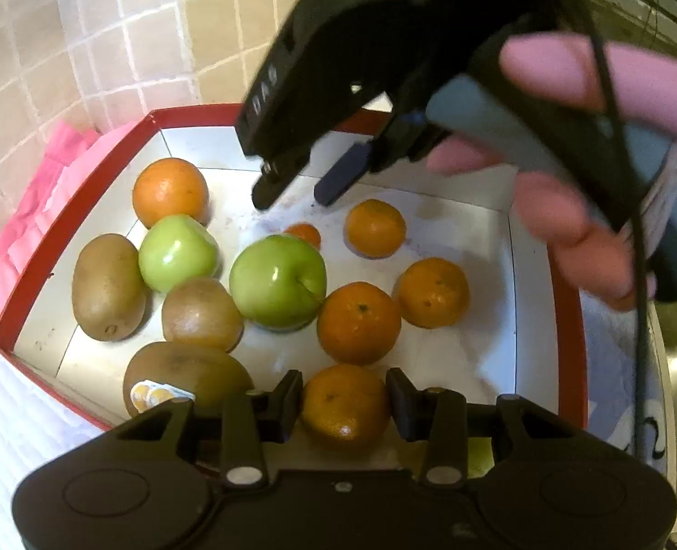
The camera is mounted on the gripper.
### Of the surface at column 452, row 224 and the surface at column 503, row 305, which lies nearer to the camera?
(A) the surface at column 503, row 305 (B) the surface at column 452, row 224
A

### What distance is there between the surface at column 321, row 185 and the surface at column 447, row 231?
(A) 9 centimetres (B) 13 centimetres (C) 5 centimetres (D) 7 centimetres
A

### Which is nearer to us in this shot, the surface at column 447, row 231 or the surface at column 159, row 258?
(A) the surface at column 159, row 258 (B) the surface at column 447, row 231
A

